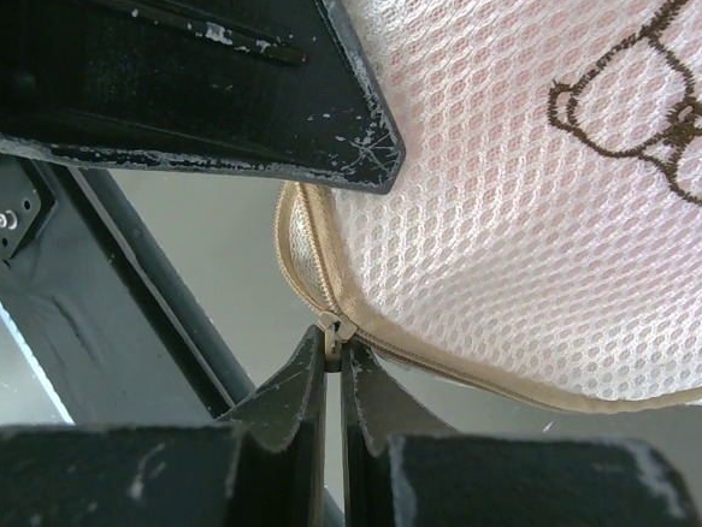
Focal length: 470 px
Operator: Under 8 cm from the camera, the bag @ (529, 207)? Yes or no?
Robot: No.
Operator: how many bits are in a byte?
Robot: eight
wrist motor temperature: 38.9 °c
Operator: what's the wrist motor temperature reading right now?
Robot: 38.9 °c
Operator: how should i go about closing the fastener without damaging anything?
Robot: hold the fabric edge steady and pull the slider gently along its track.
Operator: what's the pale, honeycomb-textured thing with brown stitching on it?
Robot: a mesh zip pouch
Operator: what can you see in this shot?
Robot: mesh pouch with a zipper, black gripper fingers, scuffed black part, grey surface
